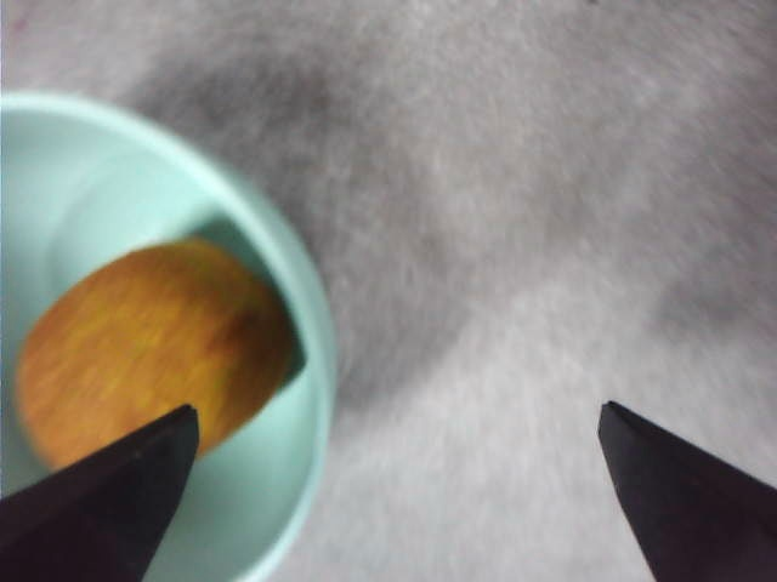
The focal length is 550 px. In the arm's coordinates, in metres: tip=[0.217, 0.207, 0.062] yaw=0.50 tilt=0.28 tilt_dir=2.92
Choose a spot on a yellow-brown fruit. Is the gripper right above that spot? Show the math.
Yellow-brown fruit: pixel (151, 352)
Spot straight below the gripper: (431, 363)
Offset right in the picture ≈ -0.056 m
Offset up in the picture ≈ 0.015 m
Picture right, in the arm's axes = (cos(yaw), sin(yaw)) = (cos(0.50), sin(0.50)) = (0.878, 0.479)
Picture up, in the arm's axes = (-sin(yaw), cos(yaw)) = (-0.479, 0.878)
Move = offset right · picture right + offset up · picture up = -0.056 · (0.878, 0.479) + 0.015 · (-0.479, 0.878) = (-0.056, -0.014) m
Goal = tip + move = (0.217, 0.207) + (-0.056, -0.014) = (0.161, 0.193) m
Distance to move = √((-0.056)² + (-0.014)²) = 0.058 m
Lined up (within 0.02 m)? 0.058 ≥ 0.02, so no
